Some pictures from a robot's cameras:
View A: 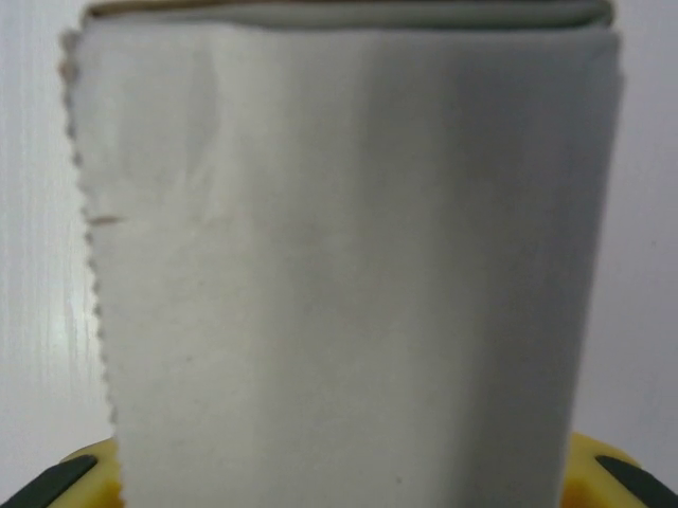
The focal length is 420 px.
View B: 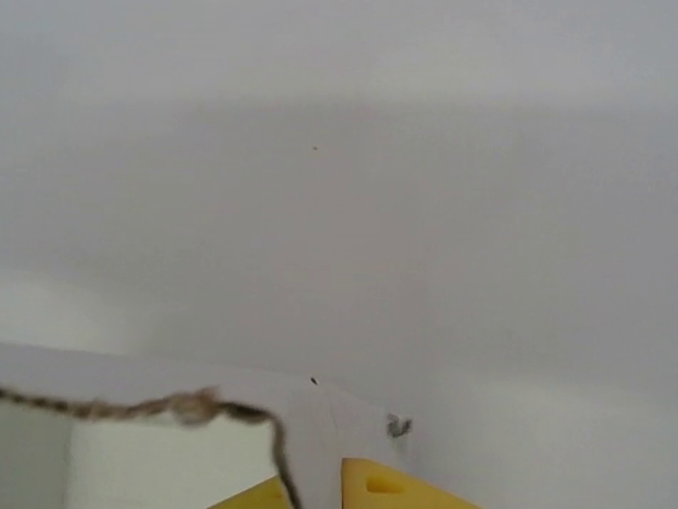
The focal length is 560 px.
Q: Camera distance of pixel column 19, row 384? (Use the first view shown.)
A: 6 inches.
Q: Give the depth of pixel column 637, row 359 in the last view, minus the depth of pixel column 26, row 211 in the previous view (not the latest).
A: 4 inches.
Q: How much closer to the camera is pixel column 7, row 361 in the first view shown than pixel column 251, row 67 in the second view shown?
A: 8 inches.
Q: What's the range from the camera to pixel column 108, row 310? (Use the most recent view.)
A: 11 inches.
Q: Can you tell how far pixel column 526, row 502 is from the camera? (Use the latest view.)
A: 8 inches.
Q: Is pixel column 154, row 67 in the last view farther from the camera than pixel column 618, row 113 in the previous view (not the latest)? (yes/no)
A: Yes.
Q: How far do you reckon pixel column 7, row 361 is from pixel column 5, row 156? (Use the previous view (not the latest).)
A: 3 inches.
